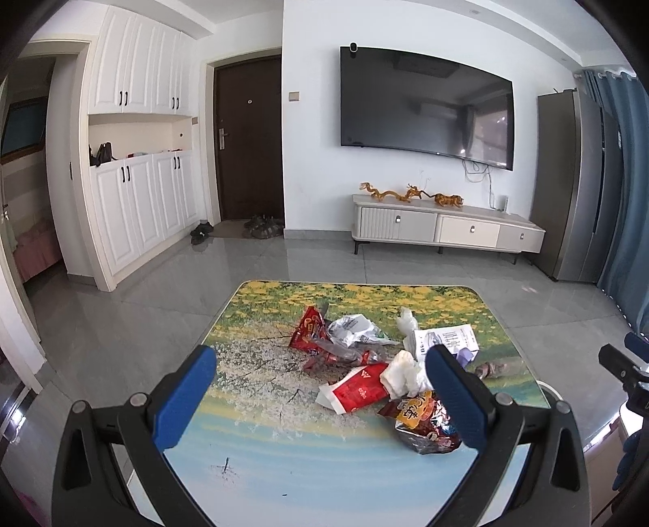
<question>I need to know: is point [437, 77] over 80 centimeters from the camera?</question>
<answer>Yes</answer>
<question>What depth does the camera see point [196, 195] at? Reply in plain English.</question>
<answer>From the lens, point [196, 195] is about 247.7 centimeters away.</answer>
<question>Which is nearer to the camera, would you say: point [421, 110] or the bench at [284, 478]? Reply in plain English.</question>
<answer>Between the bench at [284, 478] and point [421, 110], the nearer to the camera turns out to be the bench at [284, 478].</answer>
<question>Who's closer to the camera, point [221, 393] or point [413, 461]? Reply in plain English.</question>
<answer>Of point [221, 393] and point [413, 461], the shallower in depth is point [413, 461].</answer>
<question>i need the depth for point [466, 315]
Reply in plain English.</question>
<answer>From the viewpoint of this photo, point [466, 315] is 47.2 centimeters away.</answer>
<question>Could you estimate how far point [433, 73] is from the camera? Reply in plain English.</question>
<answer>The z-distance from the camera to point [433, 73] is 136.6 centimeters.</answer>
